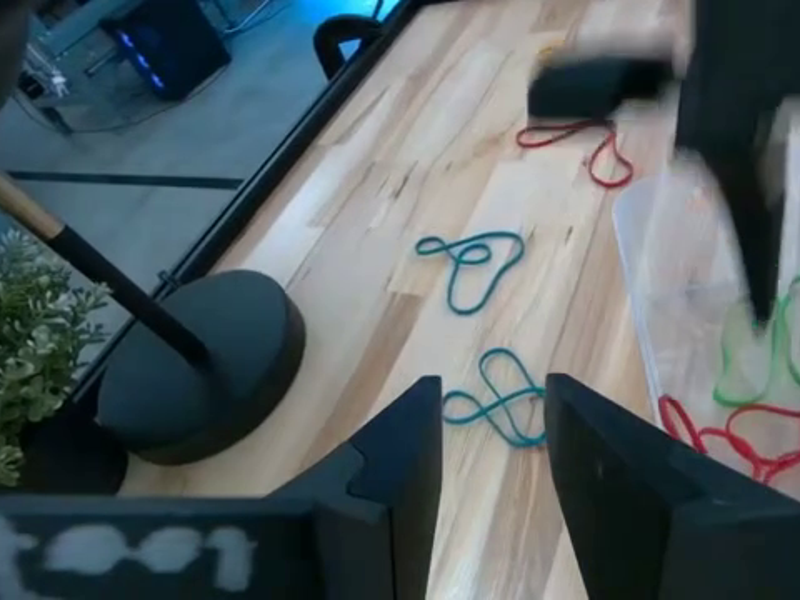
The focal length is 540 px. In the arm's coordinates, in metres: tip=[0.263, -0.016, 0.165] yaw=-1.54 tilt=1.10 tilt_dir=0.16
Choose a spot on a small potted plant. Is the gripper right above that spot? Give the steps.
Small potted plant: pixel (2, 327)
Going straight down, the gripper lands: below the picture
Offset right in the picture ≈ -0.254 m
Offset up in the picture ≈ 0.112 m
Picture right, in the arm's axes = (cos(yaw), sin(yaw)) = (cos(-1.54), sin(-1.54)) = (0.031, -1.000)
Picture up, in the arm's axes = (-sin(yaw), cos(yaw)) = (1.000, 0.031)
Move = offset right × picture right + offset up × picture up = -0.254 × (0.031, -1.000) + 0.112 × (1.000, 0.031) = (0.104, 0.257) m
Target = tip + move = (0.263, -0.016) + (0.104, 0.257) = (0.367, 0.241) m
Distance to move = √(0.104² + 0.257²) = 0.277 m
Lined up (within 0.02 m)? 0.277 ≥ 0.02, so no
